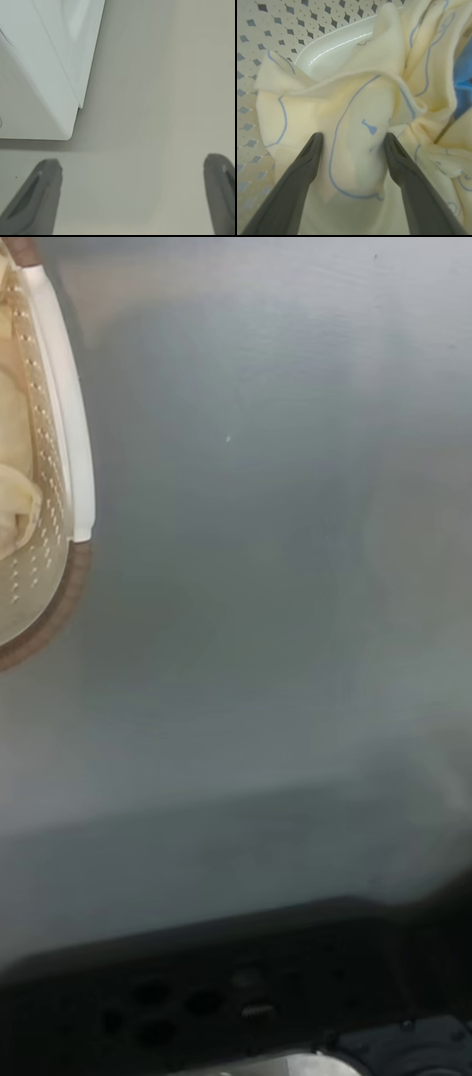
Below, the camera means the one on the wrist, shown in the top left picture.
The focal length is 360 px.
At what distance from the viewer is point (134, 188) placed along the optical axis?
1.123ft

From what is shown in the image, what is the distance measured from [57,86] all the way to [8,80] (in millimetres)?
50

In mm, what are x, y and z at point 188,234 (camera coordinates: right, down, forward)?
(63, 103, 311)

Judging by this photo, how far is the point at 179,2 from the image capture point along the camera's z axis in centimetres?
45.6

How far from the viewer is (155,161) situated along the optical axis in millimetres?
352

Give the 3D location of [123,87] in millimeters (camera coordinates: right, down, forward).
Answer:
(7, -35, 405)

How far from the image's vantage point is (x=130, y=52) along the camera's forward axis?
1.408 feet

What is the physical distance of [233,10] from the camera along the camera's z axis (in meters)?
0.43

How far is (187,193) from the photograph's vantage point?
329 millimetres

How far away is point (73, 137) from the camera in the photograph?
385mm

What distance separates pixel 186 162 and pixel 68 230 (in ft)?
0.42

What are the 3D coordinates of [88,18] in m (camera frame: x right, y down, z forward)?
(-0.031, -0.108, 0.393)

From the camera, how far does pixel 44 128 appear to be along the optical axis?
1.119 feet

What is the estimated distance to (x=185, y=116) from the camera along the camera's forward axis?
37.1 cm
